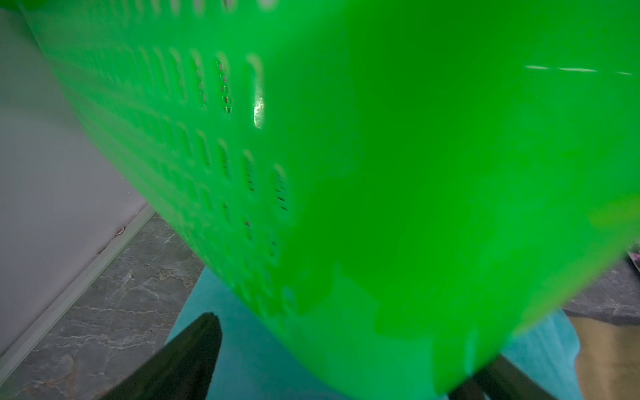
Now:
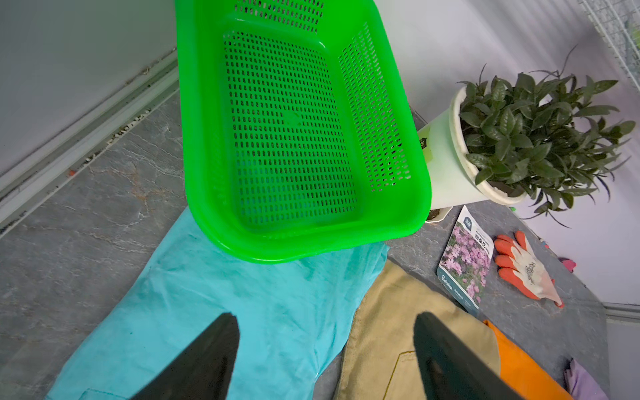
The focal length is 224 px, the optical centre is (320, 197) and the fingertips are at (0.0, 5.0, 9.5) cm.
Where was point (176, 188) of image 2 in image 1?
[142, 366]
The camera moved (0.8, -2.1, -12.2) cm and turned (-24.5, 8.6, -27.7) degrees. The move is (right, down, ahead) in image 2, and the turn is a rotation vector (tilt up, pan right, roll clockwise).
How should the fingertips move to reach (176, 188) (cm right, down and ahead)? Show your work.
In image 1: (142, 366)
Lens distortion: small
Without the rotation = (142, 366) rotated by (24.5, -8.6, 27.7) degrees = (70, 160)
Shift in x = 70 - 176 = -106 px
Pixels from centre = 70 - 320 = -250 px
Depth = (focal length * move right - pixels from centre * move ahead) / shift = (224 * 0.8 - (-250) * (-12.2)) / (-106) = (179.2 - 3050) / (-106) = -2870.8 / (-106) = 27.1 cm
Right of the camera ≈ -17.4 cm
Down from the camera ≈ -0.9 cm
From the fingertips = (right, down, depth) - fingertips = (-17.4, -0.9, 27.1) - (0.0, 5.0, 9.5) = (-17.4, -5.9, 17.6) cm
Between the fingers? no
